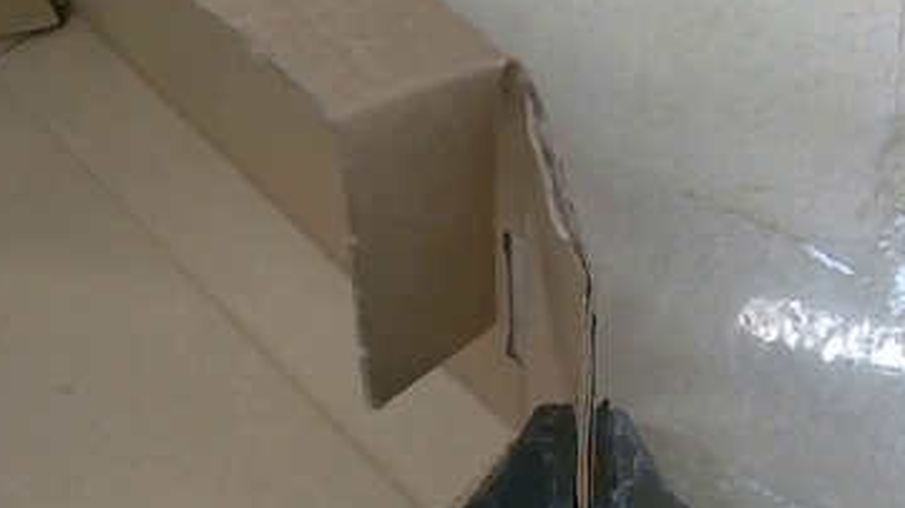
[request] Side offset from my fingertips to the cardboard at [101, 280]? (Unit: cm)
[reply] left by 13.3 cm
[request] What's the approach-axis offset to the cardboard at [101, 280] from the fingertips? (Unit: cm)
[reply] 9.6 cm
